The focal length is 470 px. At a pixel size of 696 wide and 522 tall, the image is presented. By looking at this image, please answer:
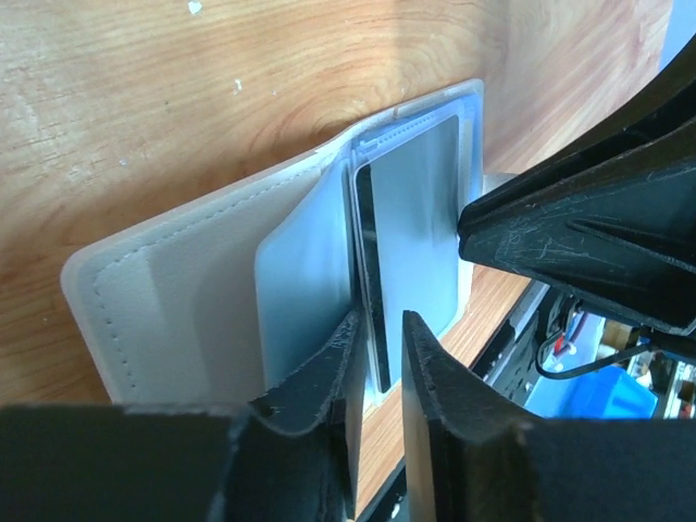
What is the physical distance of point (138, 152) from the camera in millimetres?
88

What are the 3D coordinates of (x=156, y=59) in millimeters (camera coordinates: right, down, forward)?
(-33, -35, 86)

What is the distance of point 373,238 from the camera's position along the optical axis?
14.2cm

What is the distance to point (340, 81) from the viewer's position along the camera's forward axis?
0.122m

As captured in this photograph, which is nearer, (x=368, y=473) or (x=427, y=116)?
(x=427, y=116)

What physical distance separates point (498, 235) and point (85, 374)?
11.9cm

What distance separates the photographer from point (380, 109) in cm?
13.8

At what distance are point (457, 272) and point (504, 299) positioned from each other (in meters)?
0.107

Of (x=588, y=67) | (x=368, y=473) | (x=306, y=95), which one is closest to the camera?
(x=306, y=95)

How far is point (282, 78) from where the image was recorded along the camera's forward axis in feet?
0.354

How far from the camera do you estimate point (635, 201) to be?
13.4cm

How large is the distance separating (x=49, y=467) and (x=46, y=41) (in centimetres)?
6.6

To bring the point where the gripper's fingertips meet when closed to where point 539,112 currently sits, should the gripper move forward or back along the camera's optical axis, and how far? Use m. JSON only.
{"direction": "forward", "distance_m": 0.097}

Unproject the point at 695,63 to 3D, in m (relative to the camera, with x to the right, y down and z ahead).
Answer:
(0.106, -0.061, 0.134)

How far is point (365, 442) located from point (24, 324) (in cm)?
14.1

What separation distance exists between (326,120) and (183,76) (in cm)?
4.1

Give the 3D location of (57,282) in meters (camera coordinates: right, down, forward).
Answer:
(-0.049, 0.004, 0.084)

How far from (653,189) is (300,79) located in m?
0.105

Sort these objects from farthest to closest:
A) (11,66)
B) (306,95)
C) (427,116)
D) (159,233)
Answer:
1. (427,116)
2. (306,95)
3. (159,233)
4. (11,66)

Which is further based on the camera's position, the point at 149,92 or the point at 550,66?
the point at 550,66

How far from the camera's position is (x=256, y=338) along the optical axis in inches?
4.64

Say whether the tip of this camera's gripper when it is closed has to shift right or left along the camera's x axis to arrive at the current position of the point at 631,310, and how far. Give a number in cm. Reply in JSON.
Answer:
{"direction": "right", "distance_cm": 8.3}

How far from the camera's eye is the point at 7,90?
0.233ft

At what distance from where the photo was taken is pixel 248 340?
0.380 feet

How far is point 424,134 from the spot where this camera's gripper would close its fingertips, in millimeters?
61

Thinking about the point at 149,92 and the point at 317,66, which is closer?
the point at 149,92

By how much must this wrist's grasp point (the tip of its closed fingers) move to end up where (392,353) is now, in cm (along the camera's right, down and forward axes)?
(0.4, 1.4, 1.8)
